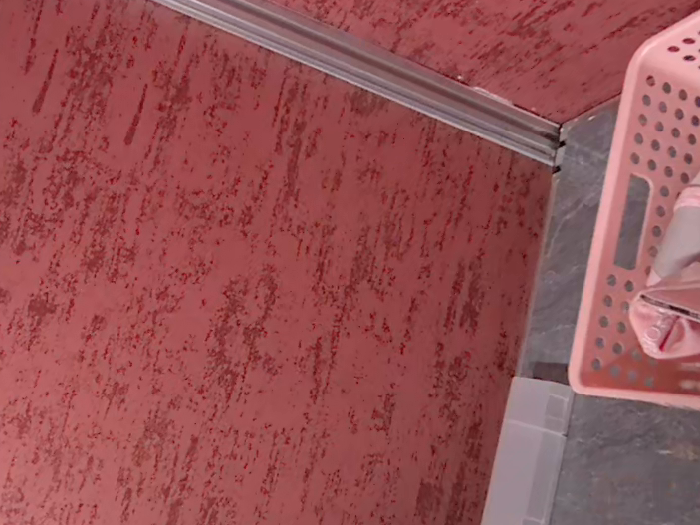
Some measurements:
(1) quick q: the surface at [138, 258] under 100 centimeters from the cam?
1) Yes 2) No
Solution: 1) Yes
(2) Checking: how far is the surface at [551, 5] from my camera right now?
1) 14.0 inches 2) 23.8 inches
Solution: 2) 23.8 inches
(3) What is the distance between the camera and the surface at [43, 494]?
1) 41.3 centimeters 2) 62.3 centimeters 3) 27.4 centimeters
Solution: 2) 62.3 centimeters
